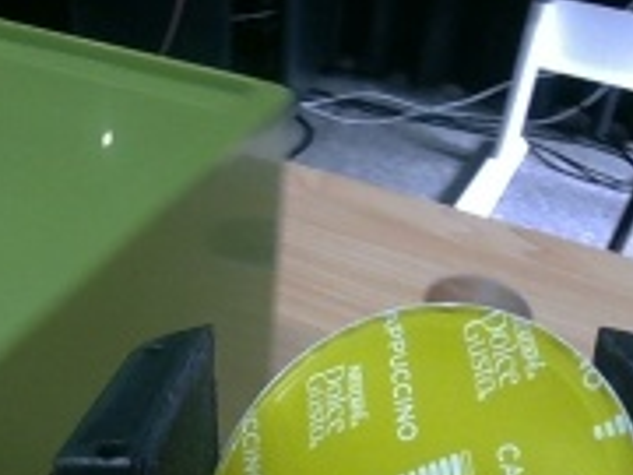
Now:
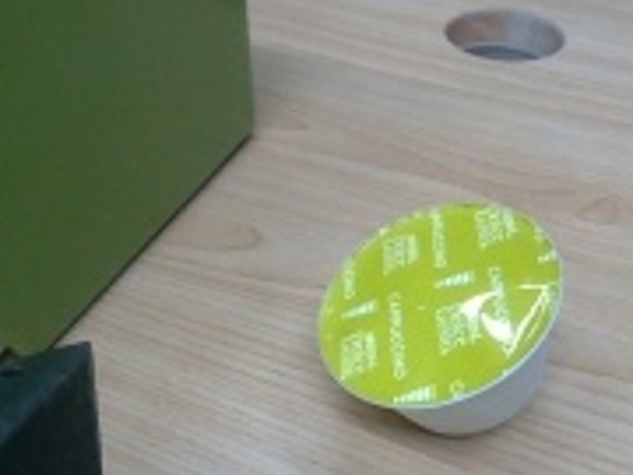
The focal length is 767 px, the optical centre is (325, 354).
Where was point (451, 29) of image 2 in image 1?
[429, 295]
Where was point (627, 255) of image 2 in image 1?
out of view
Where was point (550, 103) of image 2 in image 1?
hidden
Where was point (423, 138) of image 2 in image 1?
hidden
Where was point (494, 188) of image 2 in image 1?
out of view
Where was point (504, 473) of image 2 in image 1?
out of view
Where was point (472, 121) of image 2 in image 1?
hidden
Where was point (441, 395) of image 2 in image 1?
out of view
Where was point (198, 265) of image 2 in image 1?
out of view
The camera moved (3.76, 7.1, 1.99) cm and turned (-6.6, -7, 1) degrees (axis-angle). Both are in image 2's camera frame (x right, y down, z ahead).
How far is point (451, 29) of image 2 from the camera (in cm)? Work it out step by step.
In image 1: (429, 295)
Lens distortion: small
Corrected for the turn = (429, 295) rotated by (6.6, 7, -1) degrees = (527, 199)
Parallax in y = 199 − 29 = 170 px
Pixels from centre = 199 − 354 = -155 px
Depth = (focal length × move down − pixels from centre × move ahead) / parallax = (767 × 7.1 − (-155) × 1.99) / 170 = (5445.7 − (-308.45)) / 170 = 5754.15 / 170 = 33.8 cm
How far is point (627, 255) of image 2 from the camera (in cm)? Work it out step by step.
In image 1: out of view, so can't triangulate
Depth by eye ≈ 22.3 cm
